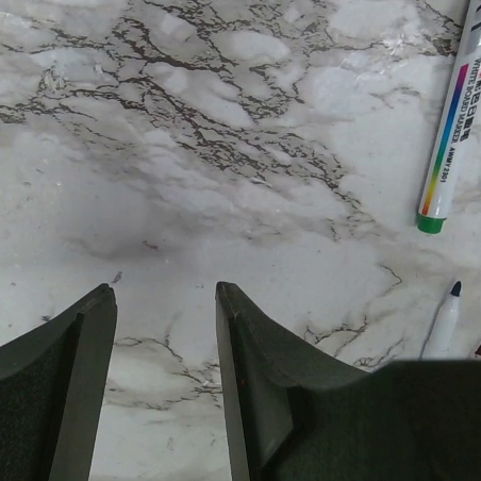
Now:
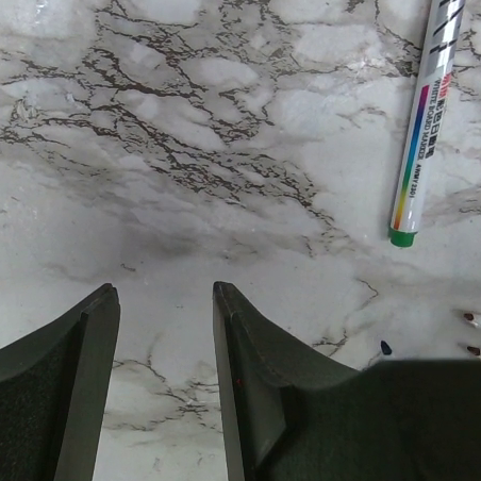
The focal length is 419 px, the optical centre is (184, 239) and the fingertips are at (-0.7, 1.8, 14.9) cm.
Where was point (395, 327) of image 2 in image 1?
[417, 315]
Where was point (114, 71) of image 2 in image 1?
[144, 43]
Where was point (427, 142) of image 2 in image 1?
[462, 124]
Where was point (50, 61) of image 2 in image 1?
[80, 30]
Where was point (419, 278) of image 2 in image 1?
[444, 267]
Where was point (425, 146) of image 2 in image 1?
[460, 128]
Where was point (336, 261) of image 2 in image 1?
[361, 246]
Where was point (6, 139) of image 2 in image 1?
[33, 110]
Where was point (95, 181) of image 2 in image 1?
[120, 155]
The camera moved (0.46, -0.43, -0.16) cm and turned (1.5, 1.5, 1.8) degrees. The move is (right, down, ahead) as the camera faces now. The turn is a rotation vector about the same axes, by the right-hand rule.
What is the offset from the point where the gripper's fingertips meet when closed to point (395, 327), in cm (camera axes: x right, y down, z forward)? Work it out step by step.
Same point in image 1: (417, 315)
Lens distortion: small
With the camera's turn undone = (417, 315) rotated by (-1.5, -1.5, -1.8) degrees = (406, 318)
Shift in x = 406 − 395 = 11 px
Pixels from centre = 406 − 184 = 222 px
Depth = (focal length × move right − pixels from centre × move ahead) ÷ shift = (419 × 0.46 − 222 × (-0.16)) ÷ 11 = (192.74 − (-35.52)) ÷ 11 = 228.26 ÷ 11 = 20.8 cm
Right of the camera = (x − centre x) × depth ÷ focal length = (395 − 184) × 20.8 ÷ 419 = 10.5 cm
Down from the camera = (y − centre y) × depth ÷ focal length = (327 − 239) × 20.8 ÷ 419 = 4.4 cm
Offset = (right, down, depth) − fingertips = (10.5, 4.4, 20.8) − (-0.7, 1.8, 14.9) = (11.2, 2.6, 5.9) cm
Between the fingers? no
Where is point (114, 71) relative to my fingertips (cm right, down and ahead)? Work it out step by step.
Same point in image 1: (144, 43)
Lens distortion: small
With the camera's turn undone = (144, 43) rotated by (-1.5, -1.5, -1.8) degrees = (128, 57)
Shift in x = 128 − 114 = 14 px
Pixels from centre = 128 − 184 = -56 px
Depth = (focal length × move right − pixels from centre × move ahead) ÷ shift = (419 × 0.46 − (-56) × (-0.16)) ÷ 14 = (192.74 − 8.96) ÷ 14 = 183.78 ÷ 14 = 13.1 cm
Right of the camera = (x − centre x) × depth ÷ focal length = (114 − 184) × 13.1 ÷ 419 = -2.2 cm
Down from the camera = (y − centre y) × depth ÷ focal length = (71 − 239) × 13.1 ÷ 419 = -5.3 cm
Offset = (right, down, depth) − fingertips = (-2.2, -5.3, 13.1) − (-0.7, 1.8, 14.9) = (-1.5, -7.1, -1.8) cm
Between the fingers? no
